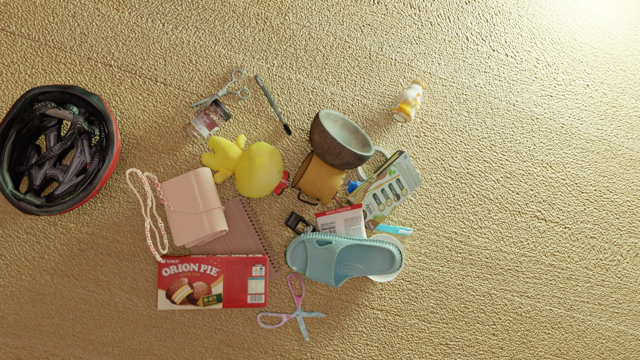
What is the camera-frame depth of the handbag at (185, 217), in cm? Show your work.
Edges: (130, 168), (162, 262)
True size across the view ≈ 20.5 cm
Size in the image = √((162 - 130)² + (262 - 168)²) = 99 px
Focal length ≈ 460 px
Distance from the camera = focal length · true size / size in the image = 460 · 20.5 / 99 = 95.3 cm
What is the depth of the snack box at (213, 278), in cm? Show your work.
Edges: (157, 283), (268, 281)
True size across the view ≈ 24.6 cm
Size in the image = √((268 - 157)² + (283 - 281)²) = 111 px
Distance from the camera = focal length · true size / size in the image = 460 · 24.6 / 111 = 101.9 cm
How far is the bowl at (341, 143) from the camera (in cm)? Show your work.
Edges: (315, 116), (369, 159)
True size across the view ≈ 16.2 cm
Size in the image = √((369 - 315)² + (159 - 116)²) = 69 px
Distance from the camera = focal length · true size / size in the image = 460 · 16.2 / 69 = 108.0 cm
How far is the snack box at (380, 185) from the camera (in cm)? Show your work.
Edges: (352, 204), (406, 152)
True size across the view ≈ 18.4 cm
Size in the image = √((406 - 352)² + (204 - 152)²) = 75 px
Distance from the camera = focal length · true size / size in the image = 460 · 18.4 / 75 = 112.9 cm
